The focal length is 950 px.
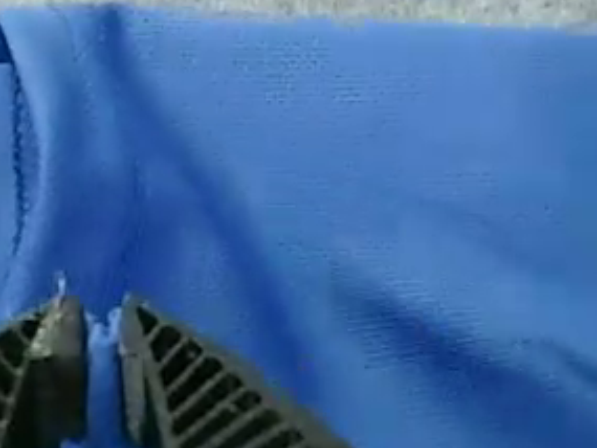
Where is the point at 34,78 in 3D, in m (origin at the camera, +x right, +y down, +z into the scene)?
(-0.045, -0.025, 0.159)

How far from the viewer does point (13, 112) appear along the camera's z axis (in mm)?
163

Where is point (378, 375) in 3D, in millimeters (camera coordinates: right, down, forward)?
(13, 26, 173)

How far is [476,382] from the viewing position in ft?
0.572

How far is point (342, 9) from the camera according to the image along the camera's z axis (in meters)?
0.195

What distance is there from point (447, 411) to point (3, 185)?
0.087 meters

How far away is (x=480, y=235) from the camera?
0.176 m

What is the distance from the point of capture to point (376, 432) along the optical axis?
0.569 ft

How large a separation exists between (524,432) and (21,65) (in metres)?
0.107

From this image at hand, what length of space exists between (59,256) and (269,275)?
3.7cm

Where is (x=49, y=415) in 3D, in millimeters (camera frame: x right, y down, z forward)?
(-30, 24, 115)

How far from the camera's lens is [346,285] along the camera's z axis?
0.172m

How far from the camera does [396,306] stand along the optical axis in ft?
0.564

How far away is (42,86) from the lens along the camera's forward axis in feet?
0.523

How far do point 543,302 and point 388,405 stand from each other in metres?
0.032

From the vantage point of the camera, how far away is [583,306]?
17.8 centimetres
